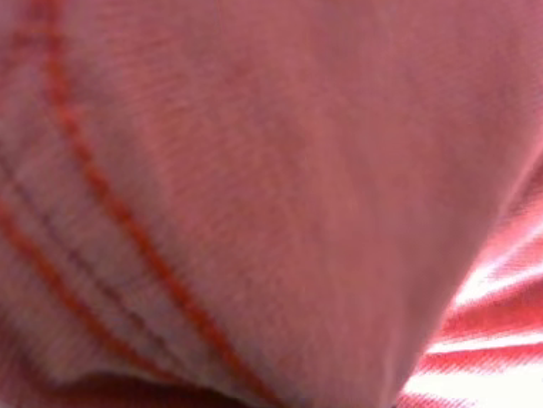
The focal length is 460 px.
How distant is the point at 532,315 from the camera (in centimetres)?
11.9

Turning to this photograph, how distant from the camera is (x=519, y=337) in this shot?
0.400ft

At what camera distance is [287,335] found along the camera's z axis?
72 mm

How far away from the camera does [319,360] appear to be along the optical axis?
7.4 cm
